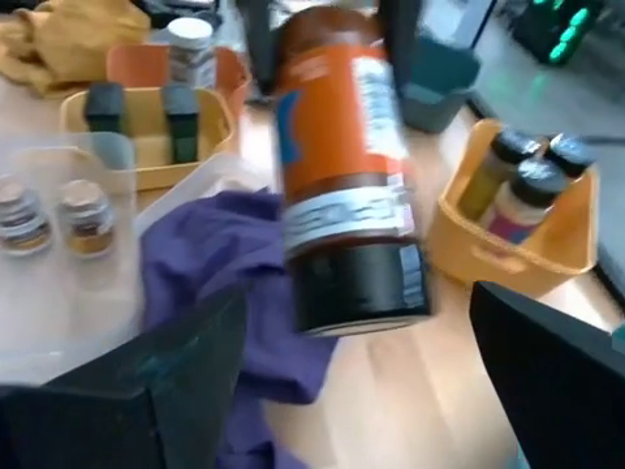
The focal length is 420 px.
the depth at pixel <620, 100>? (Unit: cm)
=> It's roughly 331.0 centimeters from the lens.
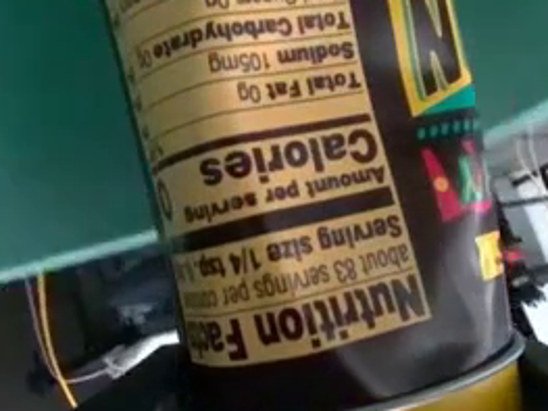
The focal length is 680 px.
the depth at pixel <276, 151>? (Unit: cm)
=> It's roughly 8.8 centimeters from the lens.
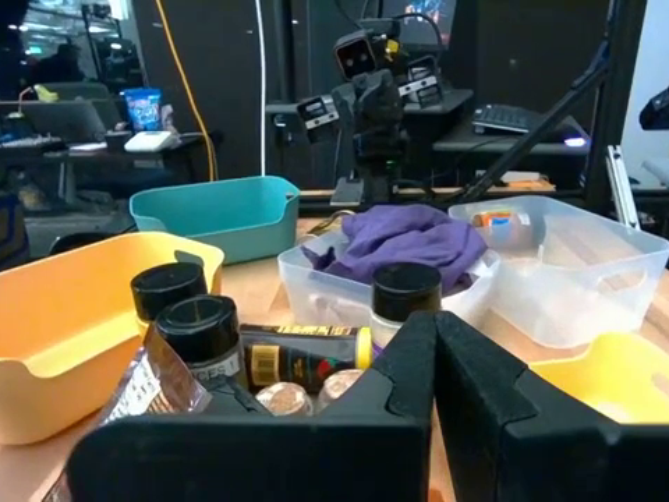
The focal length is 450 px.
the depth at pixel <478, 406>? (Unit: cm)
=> It's roughly 6.5 centimeters from the lens.
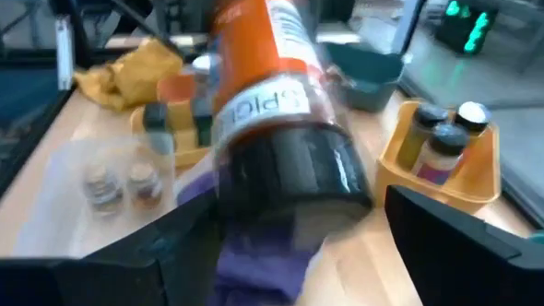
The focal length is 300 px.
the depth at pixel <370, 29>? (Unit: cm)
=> It's roughly 366.2 centimeters from the lens.
